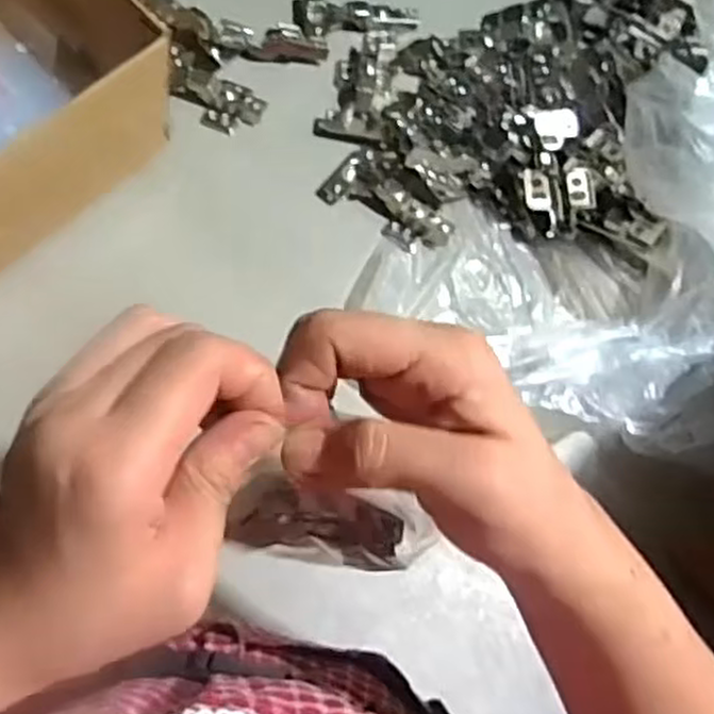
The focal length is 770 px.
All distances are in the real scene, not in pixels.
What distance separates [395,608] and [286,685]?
9.29 inches

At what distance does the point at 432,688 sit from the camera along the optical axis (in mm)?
567

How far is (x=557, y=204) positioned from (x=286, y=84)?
254 millimetres

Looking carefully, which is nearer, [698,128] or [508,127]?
[698,128]

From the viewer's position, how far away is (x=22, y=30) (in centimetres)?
61.1

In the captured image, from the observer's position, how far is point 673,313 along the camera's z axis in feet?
2.137

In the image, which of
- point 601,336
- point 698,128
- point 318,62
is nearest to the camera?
point 698,128

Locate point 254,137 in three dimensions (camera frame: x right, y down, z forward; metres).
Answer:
(-0.094, -0.195, 0.651)

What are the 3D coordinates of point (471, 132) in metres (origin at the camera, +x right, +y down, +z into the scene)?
(0.091, -0.196, 0.669)

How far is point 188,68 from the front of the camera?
0.643 meters

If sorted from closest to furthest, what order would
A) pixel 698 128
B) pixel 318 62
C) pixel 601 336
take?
pixel 698 128
pixel 601 336
pixel 318 62

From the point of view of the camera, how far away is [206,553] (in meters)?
0.241

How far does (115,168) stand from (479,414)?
42.4 centimetres

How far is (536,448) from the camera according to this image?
27.3 cm

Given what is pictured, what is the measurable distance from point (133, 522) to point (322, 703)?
0.518ft

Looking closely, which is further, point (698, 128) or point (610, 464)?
point (610, 464)

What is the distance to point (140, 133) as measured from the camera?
57.2 cm

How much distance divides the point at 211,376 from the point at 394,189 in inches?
17.63

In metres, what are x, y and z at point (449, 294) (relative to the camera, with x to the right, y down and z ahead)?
(0.067, -0.056, 0.645)

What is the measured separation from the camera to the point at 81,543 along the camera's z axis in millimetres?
215

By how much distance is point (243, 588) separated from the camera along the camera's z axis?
21.15 inches

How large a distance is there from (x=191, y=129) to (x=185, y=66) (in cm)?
6.2
